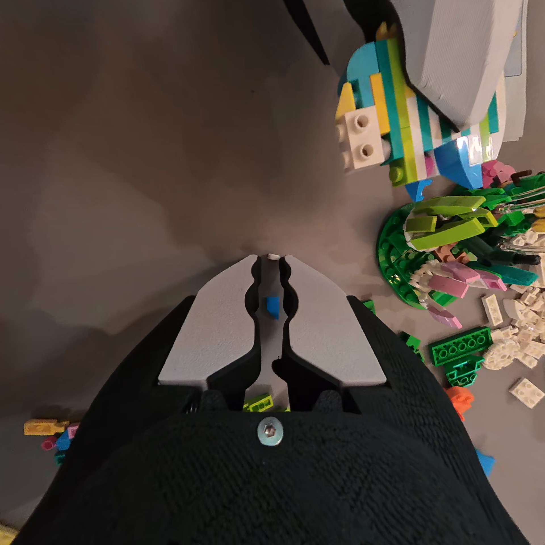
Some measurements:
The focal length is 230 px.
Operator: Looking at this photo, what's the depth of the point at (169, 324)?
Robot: 3.2 inches
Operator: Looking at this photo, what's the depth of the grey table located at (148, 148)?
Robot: 5.2 inches
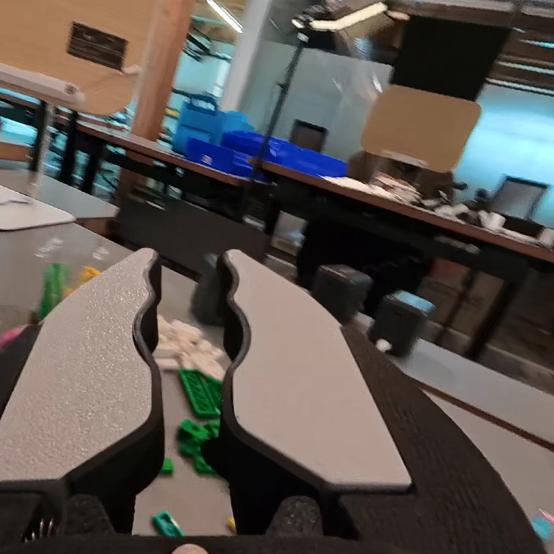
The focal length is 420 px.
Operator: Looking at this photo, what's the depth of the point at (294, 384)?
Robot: 3.2 inches
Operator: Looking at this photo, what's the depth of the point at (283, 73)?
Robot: 156.6 inches
